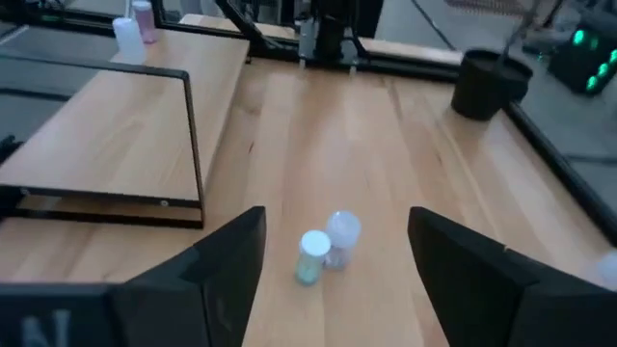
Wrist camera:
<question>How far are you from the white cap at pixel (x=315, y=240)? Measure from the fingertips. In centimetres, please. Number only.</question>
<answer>17.1</answer>
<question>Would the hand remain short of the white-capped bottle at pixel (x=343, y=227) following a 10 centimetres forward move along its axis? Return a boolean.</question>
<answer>true</answer>
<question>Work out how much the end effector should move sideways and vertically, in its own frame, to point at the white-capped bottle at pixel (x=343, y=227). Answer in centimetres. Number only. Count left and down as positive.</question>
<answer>(-2.1, 9.5)</answer>
